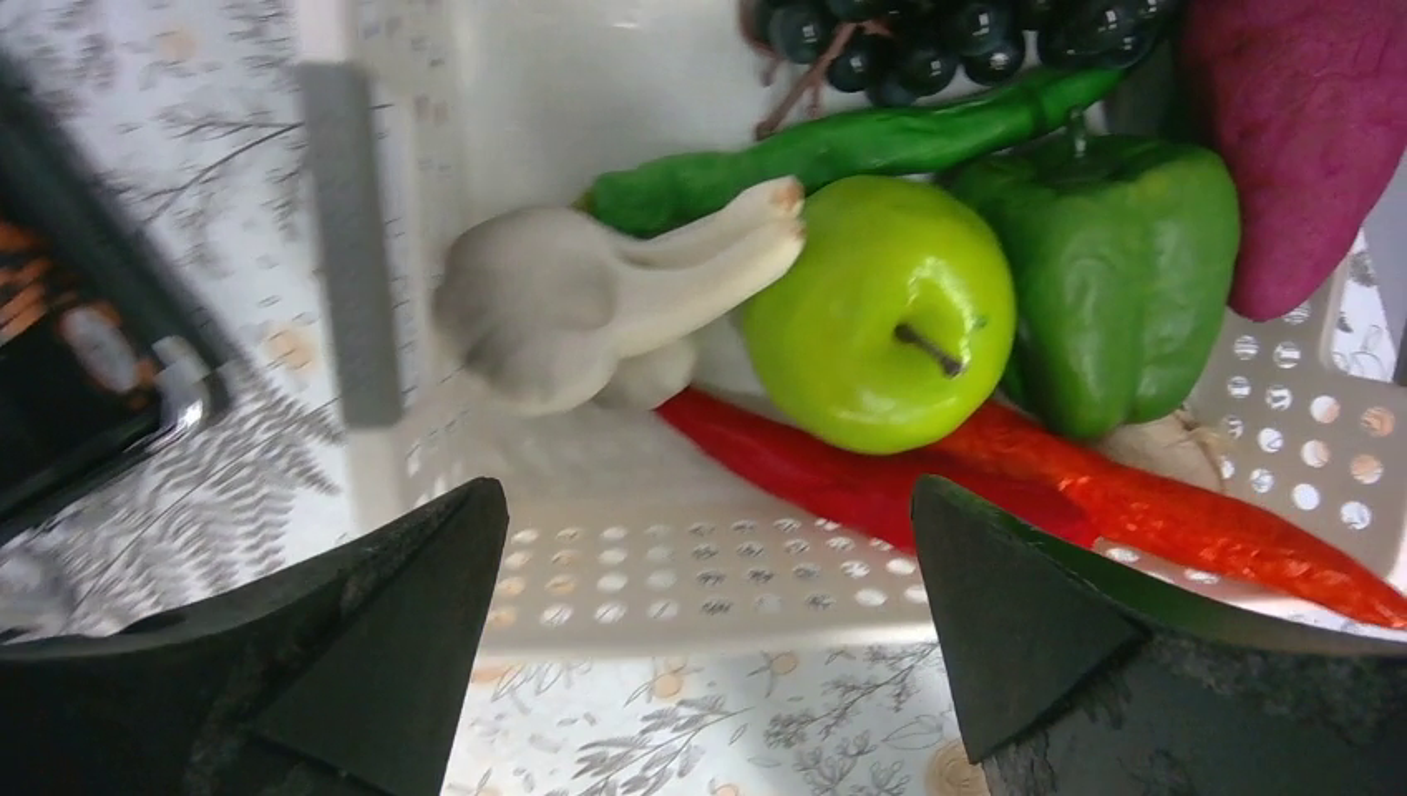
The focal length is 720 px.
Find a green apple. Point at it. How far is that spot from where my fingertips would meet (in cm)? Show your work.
Where the fingertips would meet: pixel (706, 494), depth ≈ 14.9 cm
Green apple: pixel (881, 327), depth ≈ 18.8 cm
Ahead = object depth - fingertip depth = 18.8 - 14.9 = 3.9 cm
Right of the fingertips ≈ 4.6 cm
Down from the fingertips ≈ -3.9 cm
Straight-line distance = sqrt(ahead^2 + right^2 + down^2) = sqrt(3.9^2 + 4.6^2 + (-3.9)^2) = 7.2 cm
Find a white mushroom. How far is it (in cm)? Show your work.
Pixel: (569, 297)
Edge pixels: (436, 325), (769, 285)
Apparent size = sqrt((769 - 436)^2 + (325 - 285)^2) = 335 px
Real size ≈ 9.1 cm
Depth = focal length * real size / apparent size = 720 * 9.1 / 335 = 19.6 cm
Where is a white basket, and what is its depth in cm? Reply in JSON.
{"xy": [545, 92], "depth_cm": 22.6}
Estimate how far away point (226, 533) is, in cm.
25.4
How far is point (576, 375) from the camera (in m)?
0.195
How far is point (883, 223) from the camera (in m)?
0.188
